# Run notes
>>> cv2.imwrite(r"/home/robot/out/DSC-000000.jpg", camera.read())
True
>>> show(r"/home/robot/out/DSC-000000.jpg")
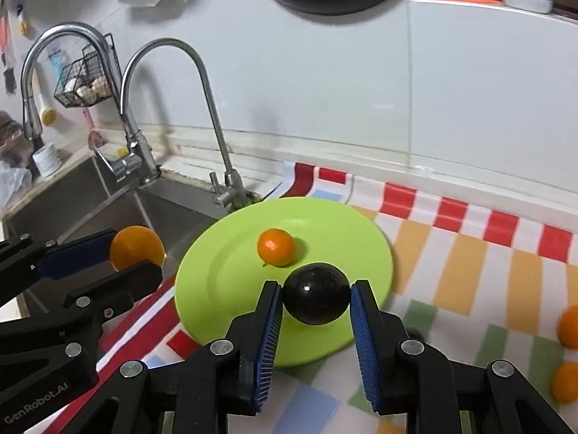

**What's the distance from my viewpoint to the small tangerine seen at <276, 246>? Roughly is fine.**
approximately 298 millimeters

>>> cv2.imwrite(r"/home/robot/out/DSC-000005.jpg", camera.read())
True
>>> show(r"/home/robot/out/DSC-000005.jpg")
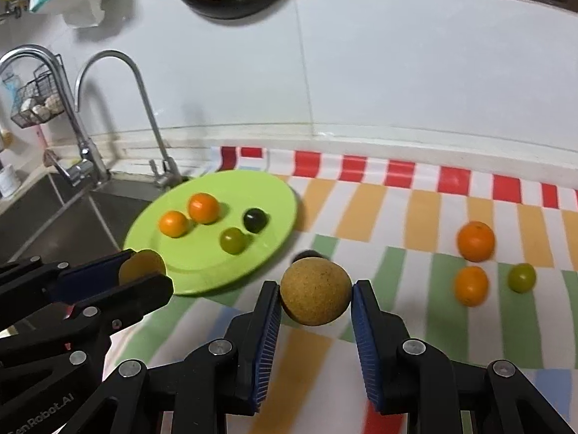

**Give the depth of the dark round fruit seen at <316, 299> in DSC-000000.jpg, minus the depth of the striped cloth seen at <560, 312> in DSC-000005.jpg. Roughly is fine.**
-89 millimeters

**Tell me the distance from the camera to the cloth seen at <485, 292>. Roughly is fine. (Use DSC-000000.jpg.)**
approximately 260 millimeters

